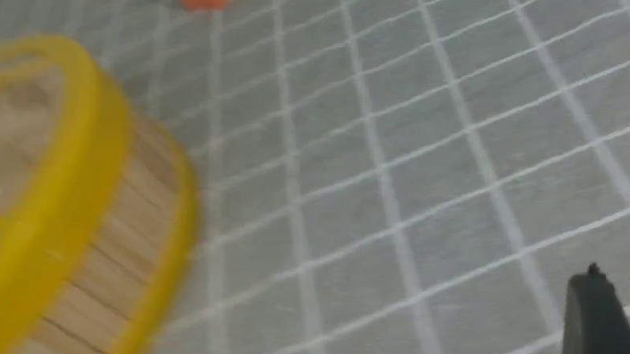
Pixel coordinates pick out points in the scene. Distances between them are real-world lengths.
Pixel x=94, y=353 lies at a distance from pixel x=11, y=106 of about 13.3 centimetres.
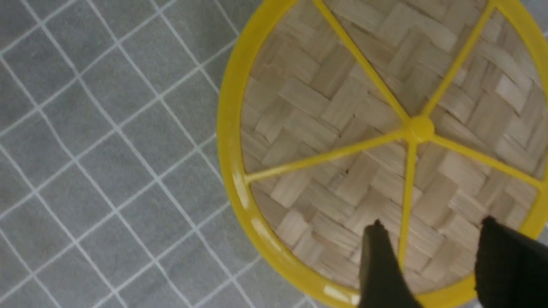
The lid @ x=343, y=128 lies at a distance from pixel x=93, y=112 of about 19.4 centimetres.
